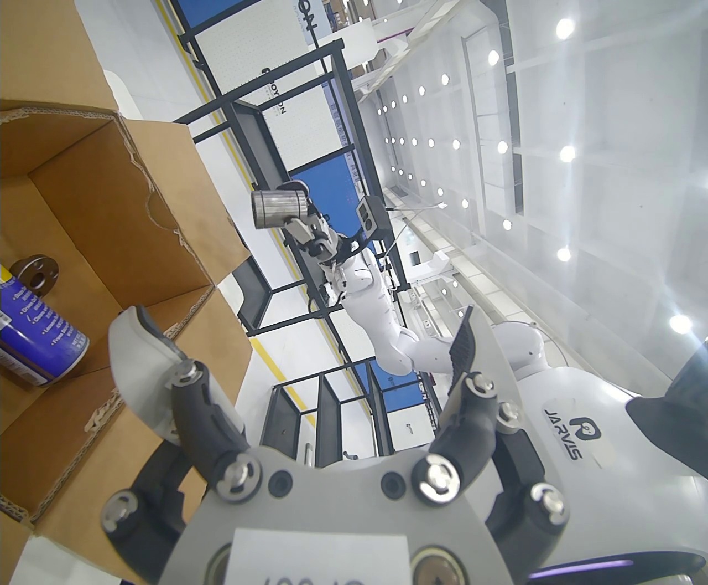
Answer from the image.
| 3D dist the spot at pixel (263, 150) to the spot at pixel (260, 71) | 2.1 meters |
| viewer distance to the spot at pixel (260, 71) | 2.3 meters |
| the spot at pixel (468, 91) z distance from camera | 4.5 meters |
| depth of the spot at pixel (310, 238) | 0.4 meters |
